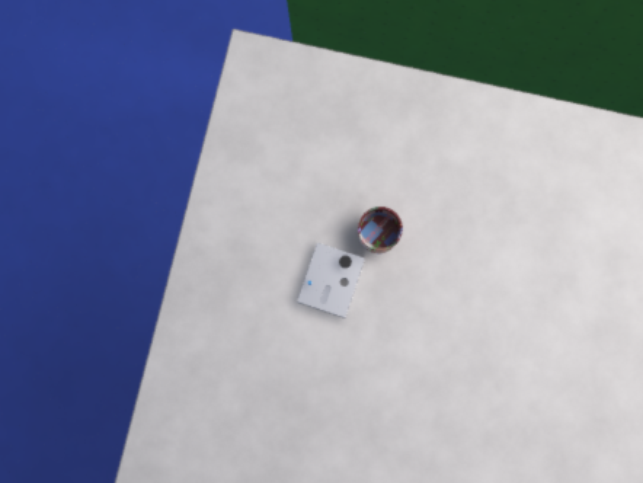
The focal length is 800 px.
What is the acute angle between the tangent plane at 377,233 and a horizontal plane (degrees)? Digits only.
0
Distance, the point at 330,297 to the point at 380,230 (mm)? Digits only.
101
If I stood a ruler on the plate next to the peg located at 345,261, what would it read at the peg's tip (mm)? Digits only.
8
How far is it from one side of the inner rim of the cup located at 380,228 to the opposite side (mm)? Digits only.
47
